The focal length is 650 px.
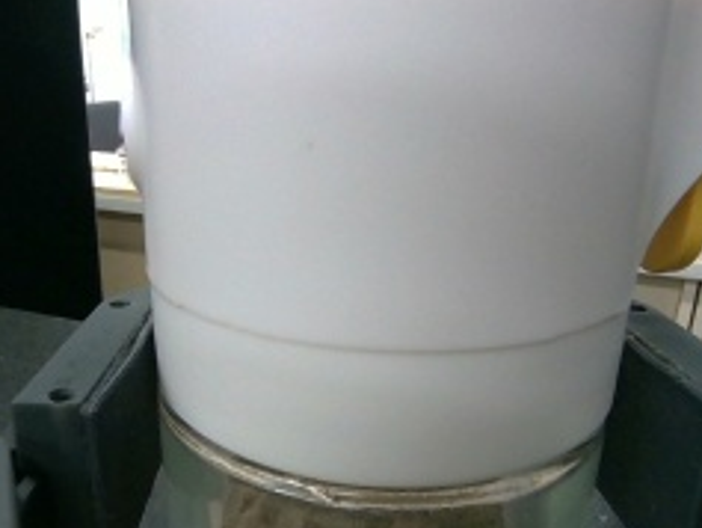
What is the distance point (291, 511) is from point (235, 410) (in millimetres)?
11

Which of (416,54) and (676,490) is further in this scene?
(676,490)

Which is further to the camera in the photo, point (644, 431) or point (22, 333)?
point (22, 333)

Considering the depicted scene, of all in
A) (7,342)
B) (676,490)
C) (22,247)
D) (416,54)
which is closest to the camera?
(416,54)

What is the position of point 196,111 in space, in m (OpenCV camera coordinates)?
(-0.013, -0.013, 0.054)

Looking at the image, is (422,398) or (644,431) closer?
(422,398)

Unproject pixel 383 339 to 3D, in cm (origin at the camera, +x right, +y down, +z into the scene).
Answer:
(0.3, 0.6, 5.5)

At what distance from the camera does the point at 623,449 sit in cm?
8.4

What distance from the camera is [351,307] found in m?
0.054

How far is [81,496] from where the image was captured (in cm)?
6.6

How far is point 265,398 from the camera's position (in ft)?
0.194

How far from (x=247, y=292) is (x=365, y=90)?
0.80 inches

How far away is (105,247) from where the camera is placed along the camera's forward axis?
1.754m

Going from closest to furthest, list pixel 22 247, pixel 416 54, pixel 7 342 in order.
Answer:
pixel 416 54, pixel 7 342, pixel 22 247

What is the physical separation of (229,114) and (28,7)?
1.491 m

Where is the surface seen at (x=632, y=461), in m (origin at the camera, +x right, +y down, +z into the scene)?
(0.035, 0.025, 0.083)

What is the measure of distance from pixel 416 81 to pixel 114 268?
1847 mm

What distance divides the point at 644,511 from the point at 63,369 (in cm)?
7.2

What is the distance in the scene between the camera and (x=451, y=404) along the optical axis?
5.8cm

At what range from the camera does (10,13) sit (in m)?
1.292

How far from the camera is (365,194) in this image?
0.051 meters

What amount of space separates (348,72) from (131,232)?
177.4 cm

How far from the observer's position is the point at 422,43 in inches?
1.86
